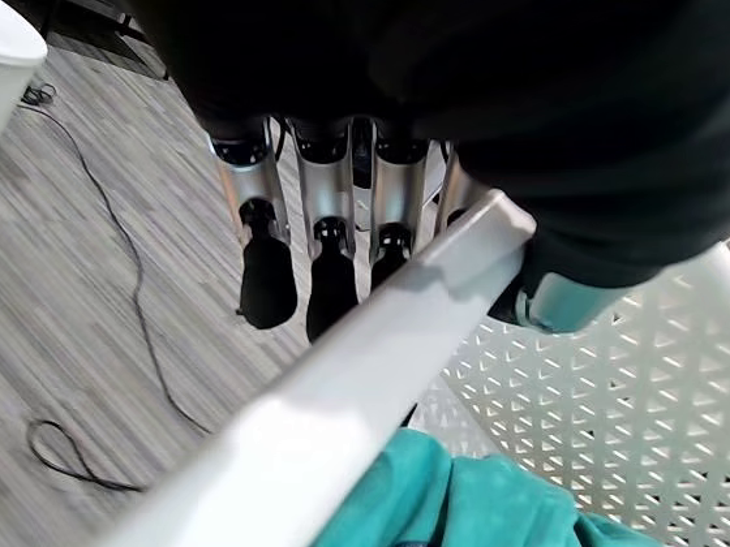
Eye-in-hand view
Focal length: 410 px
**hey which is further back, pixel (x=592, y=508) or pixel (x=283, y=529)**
pixel (x=592, y=508)

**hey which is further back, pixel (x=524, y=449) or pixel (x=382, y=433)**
pixel (x=524, y=449)

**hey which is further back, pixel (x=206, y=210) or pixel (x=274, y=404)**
pixel (x=206, y=210)

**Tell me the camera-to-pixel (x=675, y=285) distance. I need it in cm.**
15.1 cm

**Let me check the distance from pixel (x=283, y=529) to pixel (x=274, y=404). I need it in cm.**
2.2 cm

